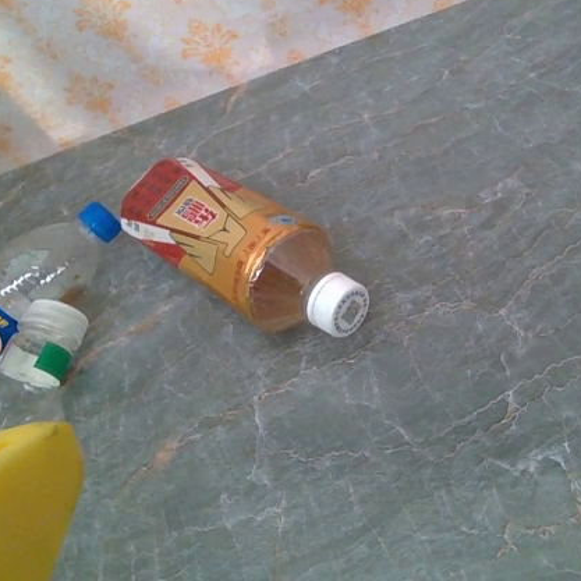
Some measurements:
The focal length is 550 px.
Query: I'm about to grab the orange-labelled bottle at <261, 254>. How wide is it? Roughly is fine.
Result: My estimate is 59 millimetres.
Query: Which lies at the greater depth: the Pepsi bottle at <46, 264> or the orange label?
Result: The Pepsi bottle is further.
